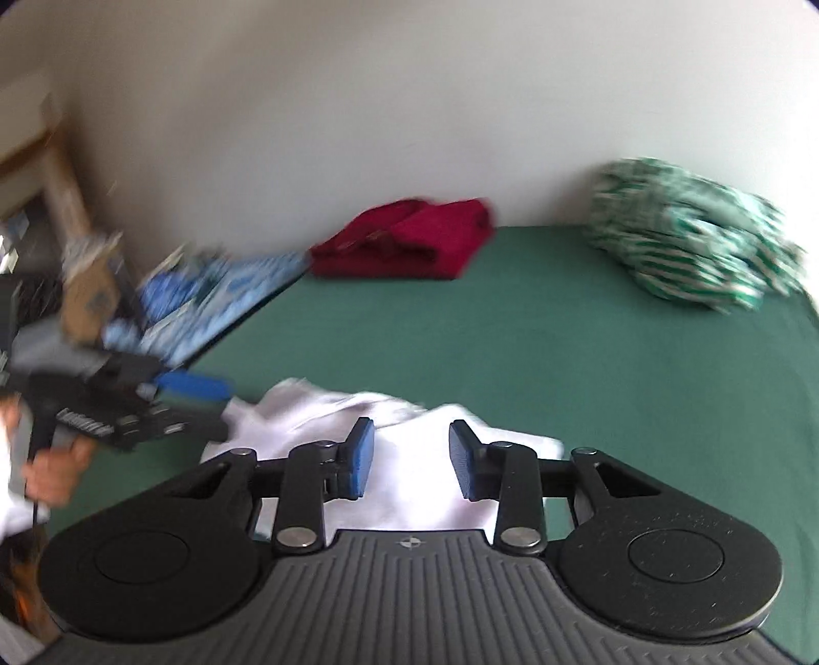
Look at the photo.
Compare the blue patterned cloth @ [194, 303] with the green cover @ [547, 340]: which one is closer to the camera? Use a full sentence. Out of the blue patterned cloth @ [194, 303] and the green cover @ [547, 340], closest to the camera is the green cover.
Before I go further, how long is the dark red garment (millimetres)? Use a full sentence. Taking its longest dimension, the dark red garment measures about 247 mm.
